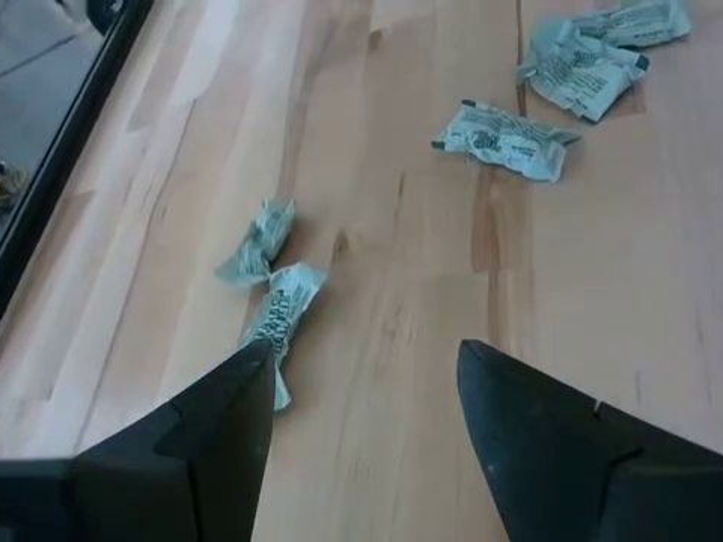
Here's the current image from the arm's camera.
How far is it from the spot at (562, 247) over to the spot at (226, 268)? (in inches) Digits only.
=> 5.9
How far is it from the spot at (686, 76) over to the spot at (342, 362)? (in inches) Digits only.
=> 6.8
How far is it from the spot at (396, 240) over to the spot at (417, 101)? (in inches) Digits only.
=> 3.2
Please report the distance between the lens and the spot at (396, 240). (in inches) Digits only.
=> 8.6
